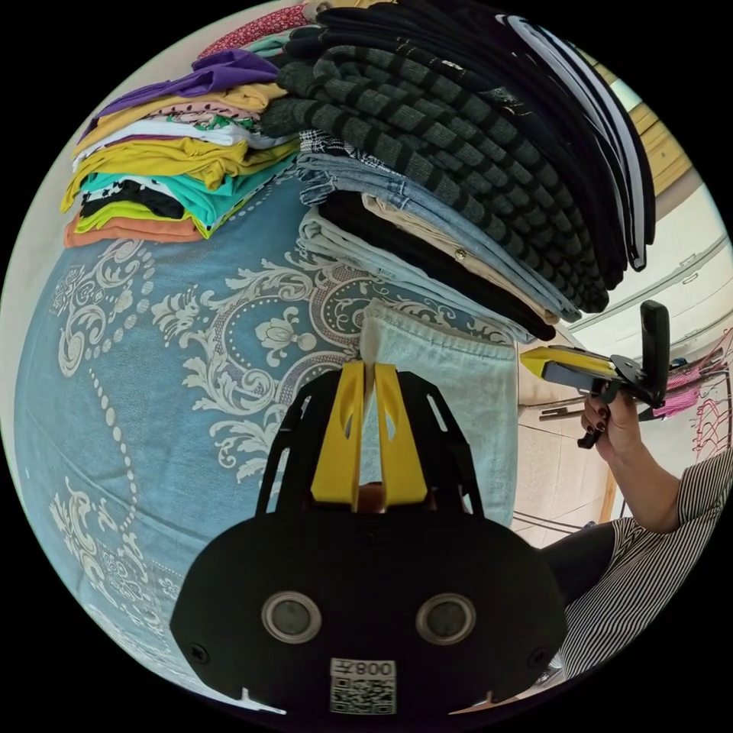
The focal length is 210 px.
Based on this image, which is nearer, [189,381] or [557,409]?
[189,381]

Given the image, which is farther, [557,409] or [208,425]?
[557,409]

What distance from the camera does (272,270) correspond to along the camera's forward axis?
0.679 feet

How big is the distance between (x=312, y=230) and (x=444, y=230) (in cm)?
13.2

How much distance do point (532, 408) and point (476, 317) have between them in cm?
111.7

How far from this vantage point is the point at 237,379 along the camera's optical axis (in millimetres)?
176

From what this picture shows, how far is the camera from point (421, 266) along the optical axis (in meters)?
0.214

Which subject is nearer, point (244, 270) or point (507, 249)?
point (507, 249)

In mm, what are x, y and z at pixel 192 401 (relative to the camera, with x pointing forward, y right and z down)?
(158, -164, 26)

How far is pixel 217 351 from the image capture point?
0.175 m

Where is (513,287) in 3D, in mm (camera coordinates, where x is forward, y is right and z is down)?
(211, 173, -103)

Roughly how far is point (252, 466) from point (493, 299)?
32.2cm

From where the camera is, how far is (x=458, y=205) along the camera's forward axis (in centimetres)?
12.8

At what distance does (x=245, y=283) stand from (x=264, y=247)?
55 millimetres

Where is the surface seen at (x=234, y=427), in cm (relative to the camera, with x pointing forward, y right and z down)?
(16.7, -12.0, 4.8)

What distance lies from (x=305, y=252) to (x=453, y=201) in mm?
171

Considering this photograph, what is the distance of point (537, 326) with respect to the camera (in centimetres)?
25.2

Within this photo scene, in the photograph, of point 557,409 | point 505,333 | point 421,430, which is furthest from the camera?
point 557,409

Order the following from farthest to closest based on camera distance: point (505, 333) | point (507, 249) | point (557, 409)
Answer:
point (557, 409)
point (505, 333)
point (507, 249)

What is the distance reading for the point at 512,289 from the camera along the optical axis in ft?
0.701

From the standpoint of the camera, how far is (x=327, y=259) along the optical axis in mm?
230

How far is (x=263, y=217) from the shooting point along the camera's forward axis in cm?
21.7

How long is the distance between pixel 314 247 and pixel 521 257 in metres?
0.214
